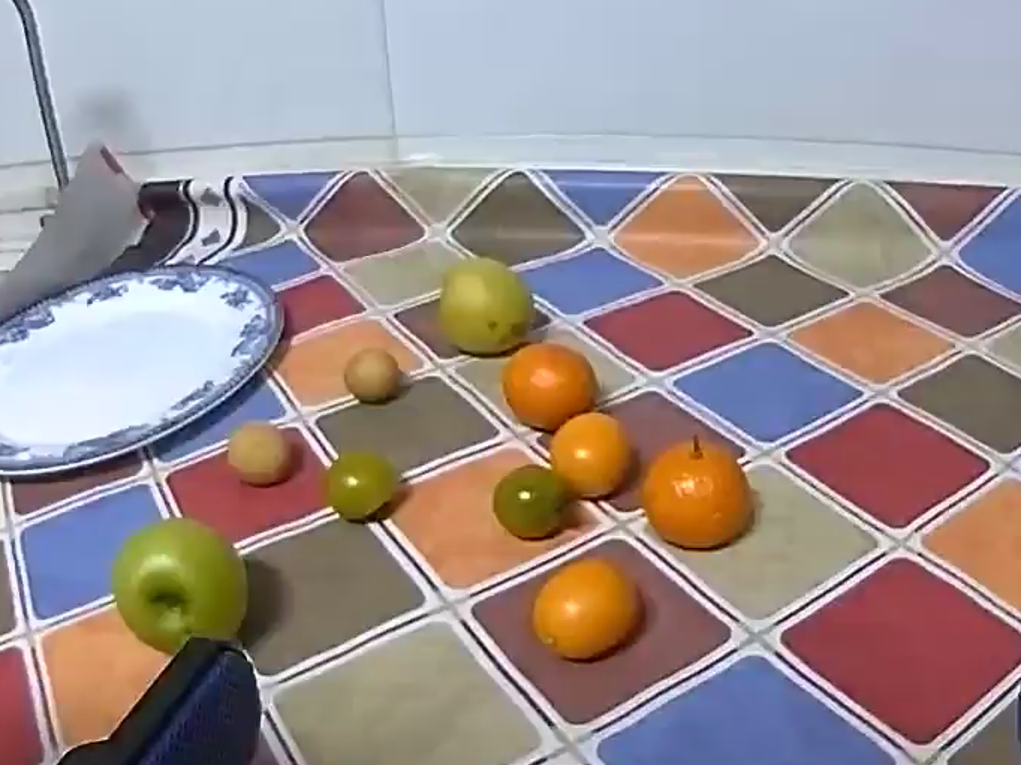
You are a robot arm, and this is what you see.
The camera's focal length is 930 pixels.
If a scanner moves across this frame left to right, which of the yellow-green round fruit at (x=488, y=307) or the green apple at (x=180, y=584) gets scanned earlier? The green apple
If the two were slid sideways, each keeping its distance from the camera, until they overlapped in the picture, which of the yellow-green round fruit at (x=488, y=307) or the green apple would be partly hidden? The yellow-green round fruit
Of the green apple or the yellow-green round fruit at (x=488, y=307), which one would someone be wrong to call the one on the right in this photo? The green apple
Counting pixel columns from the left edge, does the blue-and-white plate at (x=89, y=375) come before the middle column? Yes
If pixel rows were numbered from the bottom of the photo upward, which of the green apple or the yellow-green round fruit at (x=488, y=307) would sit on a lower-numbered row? The green apple
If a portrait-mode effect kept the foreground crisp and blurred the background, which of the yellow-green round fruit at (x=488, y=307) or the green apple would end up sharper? The green apple
